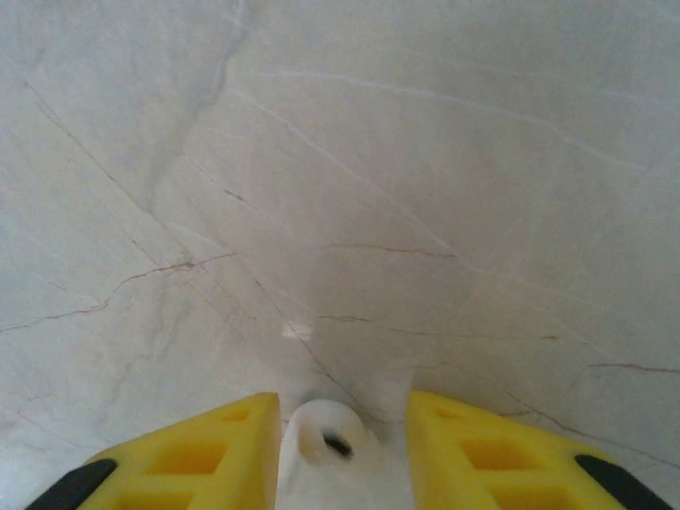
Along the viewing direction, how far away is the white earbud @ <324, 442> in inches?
3.8 inches
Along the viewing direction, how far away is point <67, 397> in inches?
5.7 inches
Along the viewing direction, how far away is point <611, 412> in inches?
3.1 inches
